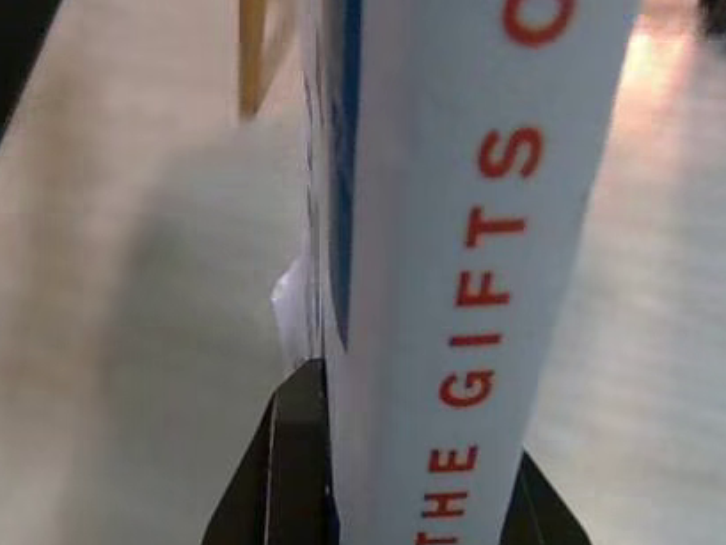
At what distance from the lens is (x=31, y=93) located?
2.999ft

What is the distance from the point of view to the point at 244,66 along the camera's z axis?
811 mm

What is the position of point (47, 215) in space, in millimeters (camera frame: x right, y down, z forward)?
(-385, -69, 853)

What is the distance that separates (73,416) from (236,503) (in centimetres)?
77.6

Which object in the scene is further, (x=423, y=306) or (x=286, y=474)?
(x=286, y=474)

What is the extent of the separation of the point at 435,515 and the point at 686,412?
659 mm

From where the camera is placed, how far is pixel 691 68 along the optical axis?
78.4 cm

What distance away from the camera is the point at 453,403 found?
56 millimetres

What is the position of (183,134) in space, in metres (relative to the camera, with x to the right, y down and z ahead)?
(-0.216, -0.166, 0.855)

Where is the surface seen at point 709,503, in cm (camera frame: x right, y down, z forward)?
(28.6, 19.1, 61.2)

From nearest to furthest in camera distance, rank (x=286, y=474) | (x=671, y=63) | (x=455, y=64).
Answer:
1. (x=455, y=64)
2. (x=286, y=474)
3. (x=671, y=63)

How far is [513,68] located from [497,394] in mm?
25

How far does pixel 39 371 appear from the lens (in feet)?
2.60

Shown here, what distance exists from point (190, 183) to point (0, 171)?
26.1cm

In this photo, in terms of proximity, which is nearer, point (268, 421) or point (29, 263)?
point (268, 421)

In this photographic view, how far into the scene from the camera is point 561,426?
656 millimetres

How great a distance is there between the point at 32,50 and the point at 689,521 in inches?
36.46

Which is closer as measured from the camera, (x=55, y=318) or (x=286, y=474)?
(x=286, y=474)

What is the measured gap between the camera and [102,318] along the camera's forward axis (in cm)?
80.6

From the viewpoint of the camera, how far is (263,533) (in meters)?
0.07

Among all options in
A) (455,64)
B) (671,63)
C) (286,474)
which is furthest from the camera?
(671,63)

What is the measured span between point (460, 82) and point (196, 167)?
829 mm

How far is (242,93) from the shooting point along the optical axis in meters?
0.84
